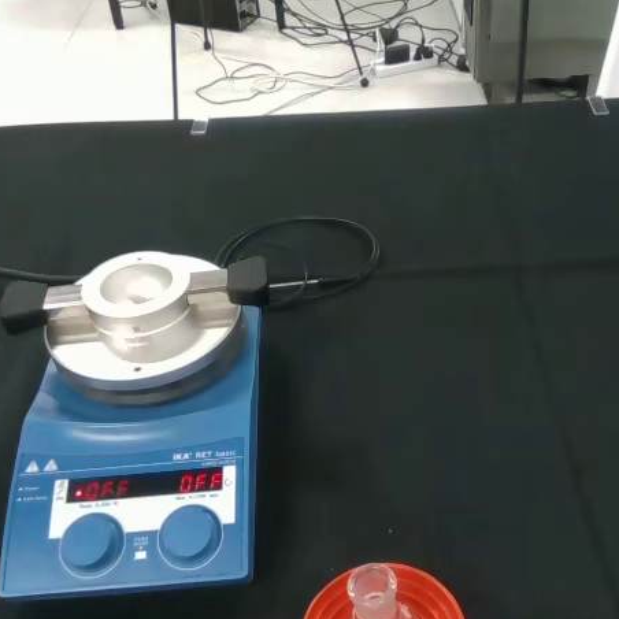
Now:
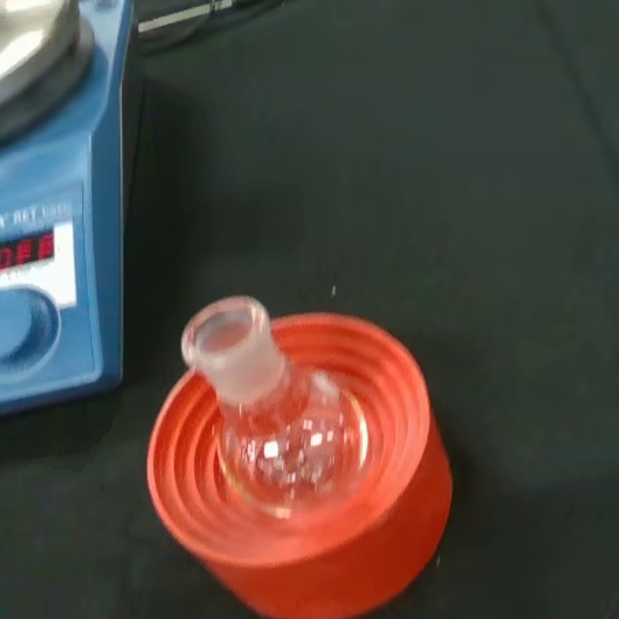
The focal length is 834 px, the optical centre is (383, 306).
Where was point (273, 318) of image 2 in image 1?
[350, 545]
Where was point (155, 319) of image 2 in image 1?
[268, 532]
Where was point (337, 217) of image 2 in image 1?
[393, 475]
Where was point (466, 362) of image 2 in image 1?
[476, 600]
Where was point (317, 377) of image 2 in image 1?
[402, 608]
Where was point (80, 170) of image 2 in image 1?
[241, 428]
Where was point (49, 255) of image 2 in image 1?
[219, 486]
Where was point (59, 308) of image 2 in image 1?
[222, 525]
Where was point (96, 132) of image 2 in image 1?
[251, 400]
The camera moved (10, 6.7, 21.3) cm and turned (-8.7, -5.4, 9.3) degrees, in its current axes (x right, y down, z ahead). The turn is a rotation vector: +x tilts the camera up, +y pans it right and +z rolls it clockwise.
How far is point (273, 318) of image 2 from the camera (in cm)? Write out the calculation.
Match in image 1: (350, 545)
Lens distortion: small
Corrected for the turn = (350, 545) rotated by (8.7, 5.4, -9.3) degrees = (456, 409)
Disparity in x = 456 - 273 = 183 px
Pixels from centre = 456 - 383 = 73 px
Depth = (focal length * move right - pixels from centre * move ahead) / disparity = (834 * 10 - 73 * 21.3) / 183 = (8340 - 1554.9) / 183 = 6785.1 / 183 = 37.1 cm
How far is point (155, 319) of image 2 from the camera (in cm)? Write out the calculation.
Match in image 1: (268, 532)
Lens distortion: small
Corrected for the turn = (268, 532) rotated by (8.7, 5.4, -9.3) degrees = (376, 409)
Disparity in x = 376 - 155 = 221 px
Pixels from centre = 376 - 383 = -7 px
Depth = (focal length * move right - pixels from centre * move ahead) / disparity = (834 * 10 - (-7) * 21.3) / 221 = (8340 - (-149.1)) / 221 = 8489.1 / 221 = 38.4 cm
